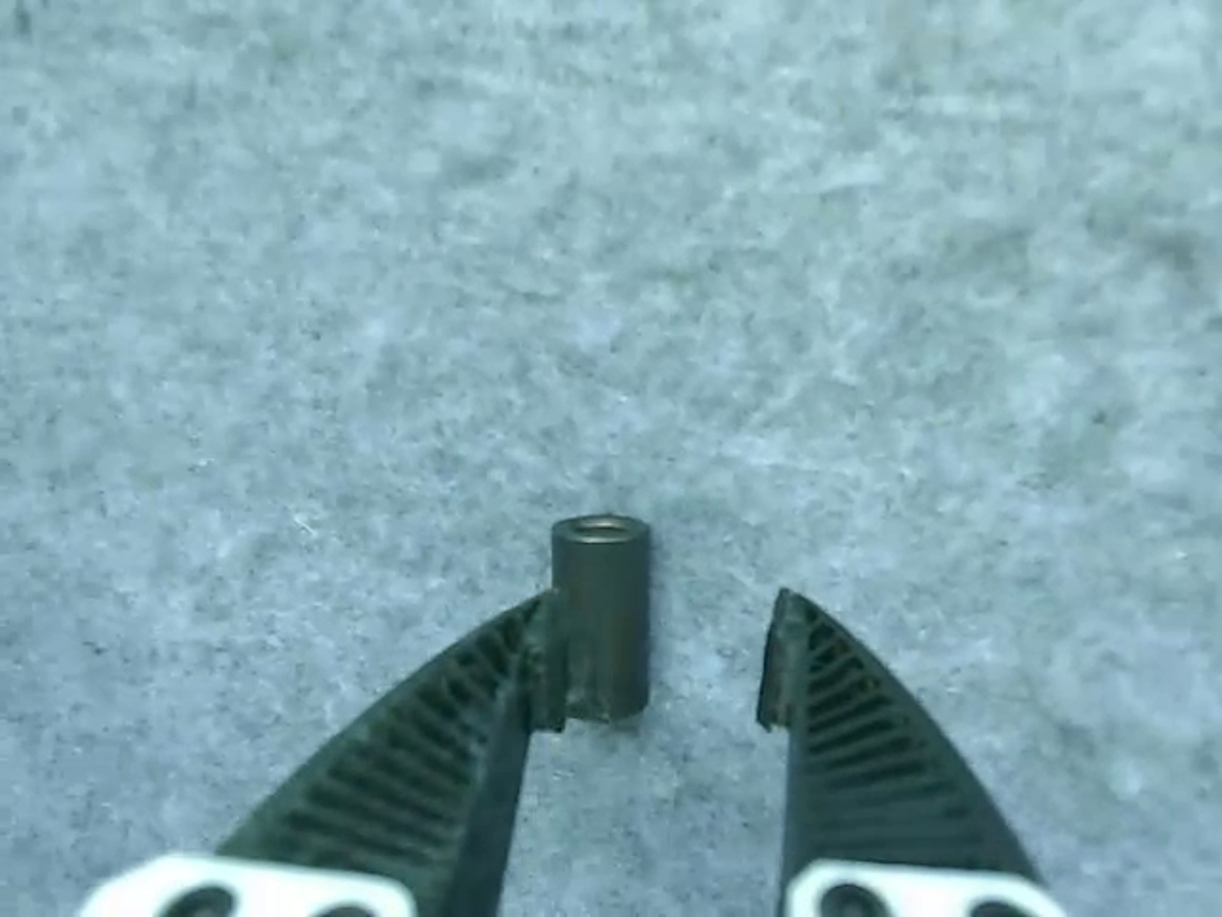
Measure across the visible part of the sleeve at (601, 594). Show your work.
True span ≈ 3.6 cm
Edge pixels: (601, 514), (601, 721)
Apparent span = 721 − 514 = 207 px
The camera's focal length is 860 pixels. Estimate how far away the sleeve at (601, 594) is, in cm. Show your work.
Distance = focal length × true span ÷ apparent span = 860 × 3.6 ÷ 207 = 15.0 cm
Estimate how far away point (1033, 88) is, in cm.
13.0
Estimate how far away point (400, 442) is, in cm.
17.0
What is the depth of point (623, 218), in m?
0.150
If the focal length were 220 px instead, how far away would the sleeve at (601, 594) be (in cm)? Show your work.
Distance = focal length × true span ÷ apparent span = 220 × 3.6 ÷ 207 = 3.8 cm
